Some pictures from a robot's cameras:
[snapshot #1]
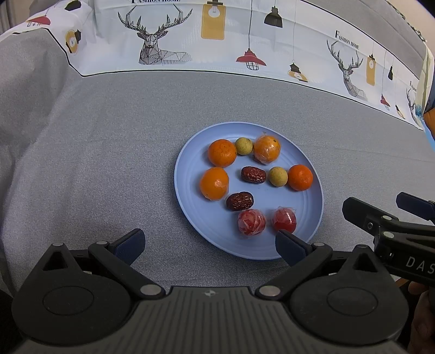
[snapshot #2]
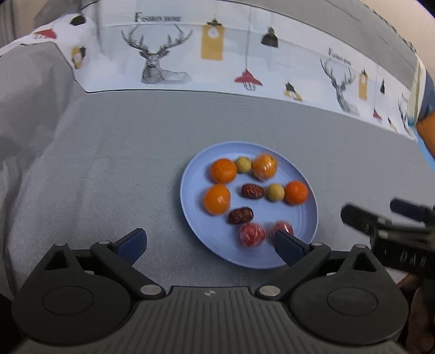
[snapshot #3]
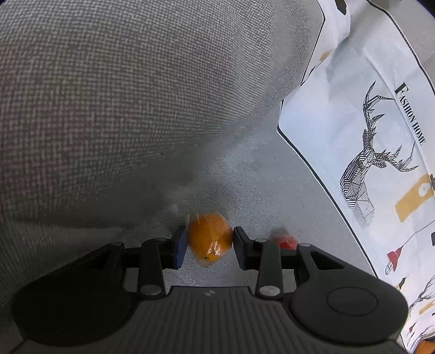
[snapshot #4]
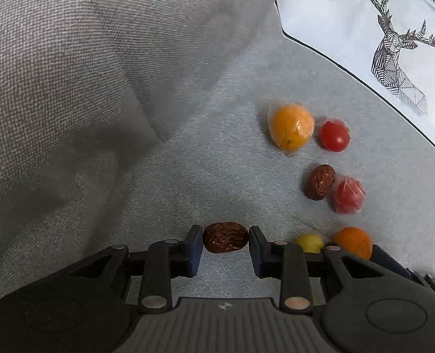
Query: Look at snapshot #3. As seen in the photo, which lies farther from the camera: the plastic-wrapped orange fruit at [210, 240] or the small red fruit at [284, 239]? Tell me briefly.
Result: Farther: the small red fruit
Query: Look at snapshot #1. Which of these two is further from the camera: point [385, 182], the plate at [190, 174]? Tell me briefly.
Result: Point [385, 182] sits farther back.
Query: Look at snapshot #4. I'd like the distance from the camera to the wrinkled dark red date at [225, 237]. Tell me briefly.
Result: It's roughly 140 millimeters from the lens.
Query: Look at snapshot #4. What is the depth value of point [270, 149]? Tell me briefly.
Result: Around 206 millimeters.
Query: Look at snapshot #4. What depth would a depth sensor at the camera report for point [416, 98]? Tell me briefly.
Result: Somewhere near 264 millimeters.
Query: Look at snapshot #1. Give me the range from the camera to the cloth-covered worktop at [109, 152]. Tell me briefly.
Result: About 259 millimeters from the camera.
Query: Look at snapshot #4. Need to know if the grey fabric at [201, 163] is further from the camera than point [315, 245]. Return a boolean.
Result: true
